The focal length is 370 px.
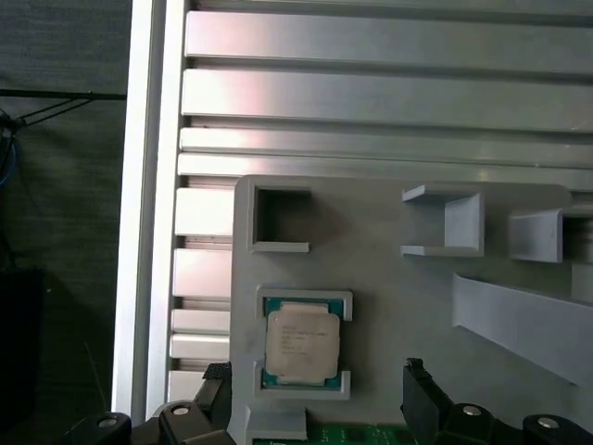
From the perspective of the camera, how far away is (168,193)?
0.242 meters

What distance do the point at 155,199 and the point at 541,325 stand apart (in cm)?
22.4

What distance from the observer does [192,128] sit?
24.6 cm

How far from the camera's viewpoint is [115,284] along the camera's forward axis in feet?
3.588

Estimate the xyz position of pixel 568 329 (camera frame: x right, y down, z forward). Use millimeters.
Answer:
(104, 39, 138)

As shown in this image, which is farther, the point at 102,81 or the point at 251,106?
the point at 102,81

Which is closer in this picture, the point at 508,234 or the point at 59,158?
the point at 508,234

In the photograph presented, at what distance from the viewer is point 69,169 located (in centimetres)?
111.4

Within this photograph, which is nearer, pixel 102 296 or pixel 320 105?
pixel 320 105

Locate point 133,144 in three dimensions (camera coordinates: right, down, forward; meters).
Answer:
(-0.106, -0.054, 0.242)

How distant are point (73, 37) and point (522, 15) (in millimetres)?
1305

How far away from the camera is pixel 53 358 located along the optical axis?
3.548 feet

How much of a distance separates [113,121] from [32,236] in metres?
0.425

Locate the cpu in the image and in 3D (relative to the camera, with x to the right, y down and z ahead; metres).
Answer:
[301,341], at (0.004, 0.068, 0.216)

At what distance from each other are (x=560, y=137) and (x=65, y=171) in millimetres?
1242

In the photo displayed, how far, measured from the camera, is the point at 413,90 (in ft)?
0.798

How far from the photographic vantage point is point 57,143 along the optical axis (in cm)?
111.6

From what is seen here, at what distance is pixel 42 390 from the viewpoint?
107.9 cm
